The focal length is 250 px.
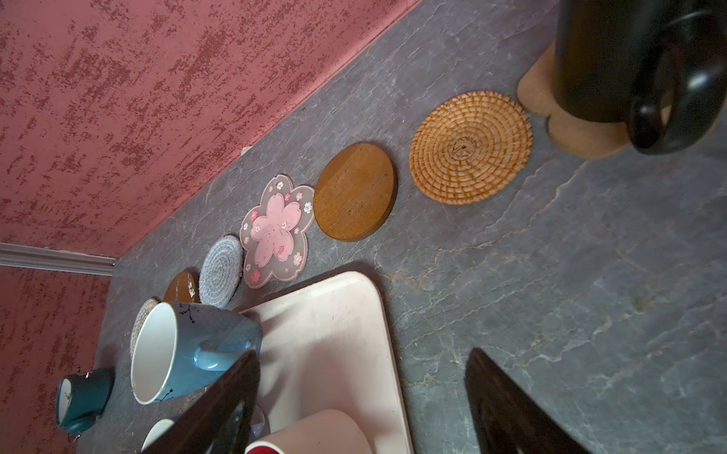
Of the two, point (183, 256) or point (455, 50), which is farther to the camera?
point (183, 256)

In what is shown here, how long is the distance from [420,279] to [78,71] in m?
0.483

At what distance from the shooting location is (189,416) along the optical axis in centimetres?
6.5

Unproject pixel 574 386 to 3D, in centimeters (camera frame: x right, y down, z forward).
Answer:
(13.8, 9.9, 16.4)

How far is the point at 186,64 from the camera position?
348mm

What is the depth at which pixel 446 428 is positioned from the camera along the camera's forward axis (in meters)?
0.194

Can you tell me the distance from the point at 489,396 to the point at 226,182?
19.52 inches

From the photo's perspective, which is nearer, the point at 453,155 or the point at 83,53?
the point at 453,155

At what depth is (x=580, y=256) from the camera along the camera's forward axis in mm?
178

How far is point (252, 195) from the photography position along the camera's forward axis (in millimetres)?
415

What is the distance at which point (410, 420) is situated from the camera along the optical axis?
20.8 centimetres

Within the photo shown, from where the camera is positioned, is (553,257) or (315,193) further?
(315,193)

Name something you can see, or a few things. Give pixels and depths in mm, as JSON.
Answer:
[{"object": "grey spiral coaster", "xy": [220, 271], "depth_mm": 395}, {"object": "wicker coaster", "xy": [470, 148], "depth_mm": 236}, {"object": "pink flower coaster", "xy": [277, 230], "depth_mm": 353}, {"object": "black cup", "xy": [606, 59], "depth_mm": 149}, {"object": "tan scalloped coaster", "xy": [582, 135], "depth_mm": 192}]

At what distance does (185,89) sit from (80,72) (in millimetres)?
113

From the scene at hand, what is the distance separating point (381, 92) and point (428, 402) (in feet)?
1.017

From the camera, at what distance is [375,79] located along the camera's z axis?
33.1 cm

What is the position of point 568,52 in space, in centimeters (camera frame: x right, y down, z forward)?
(13.6, -10.2, 16.4)

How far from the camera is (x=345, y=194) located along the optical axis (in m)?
0.295
